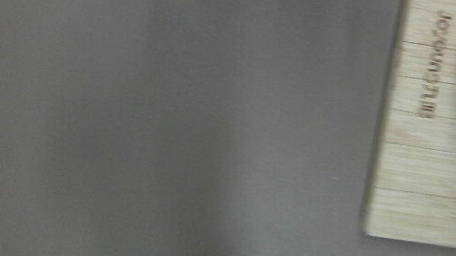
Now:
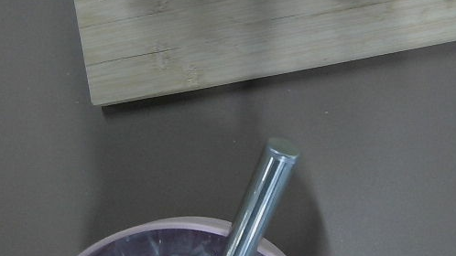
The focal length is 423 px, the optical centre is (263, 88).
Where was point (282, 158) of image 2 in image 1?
out of view
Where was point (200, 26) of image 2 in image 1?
out of view
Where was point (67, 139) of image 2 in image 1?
[309, 250]
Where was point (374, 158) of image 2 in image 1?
out of view
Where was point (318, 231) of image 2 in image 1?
out of view
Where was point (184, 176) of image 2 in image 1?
out of view
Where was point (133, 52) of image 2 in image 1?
[437, 190]
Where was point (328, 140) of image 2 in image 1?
out of view
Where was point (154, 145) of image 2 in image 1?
out of view
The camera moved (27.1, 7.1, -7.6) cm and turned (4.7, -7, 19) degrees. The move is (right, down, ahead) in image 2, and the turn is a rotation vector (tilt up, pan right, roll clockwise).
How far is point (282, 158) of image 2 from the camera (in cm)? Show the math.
In image 1: out of view, so can't triangulate
Depth by eye ≈ 21.1 cm
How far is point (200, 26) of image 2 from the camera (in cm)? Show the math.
In image 1: out of view, so can't triangulate
Depth by eye ≈ 33.1 cm
